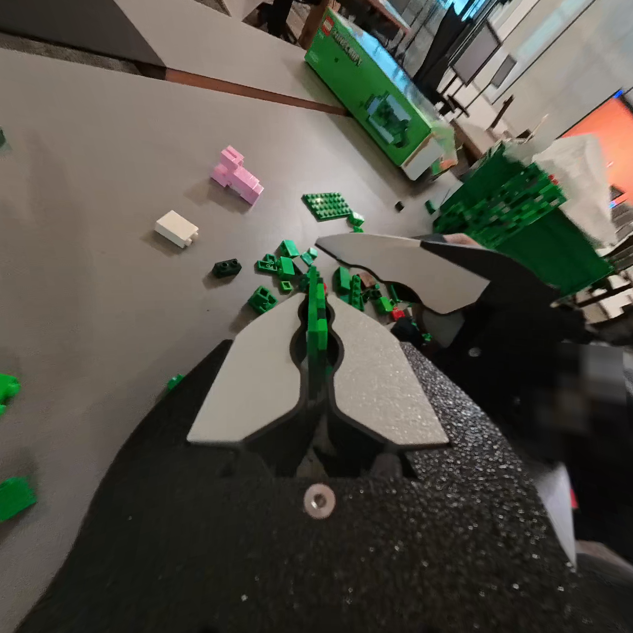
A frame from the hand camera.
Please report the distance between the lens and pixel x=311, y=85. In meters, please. 0.449
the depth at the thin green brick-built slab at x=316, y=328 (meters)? 0.099
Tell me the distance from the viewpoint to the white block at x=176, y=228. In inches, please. 6.7
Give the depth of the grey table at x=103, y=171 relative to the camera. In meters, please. 0.169
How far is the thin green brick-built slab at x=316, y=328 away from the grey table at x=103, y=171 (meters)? 0.181
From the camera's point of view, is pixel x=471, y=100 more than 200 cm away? Yes
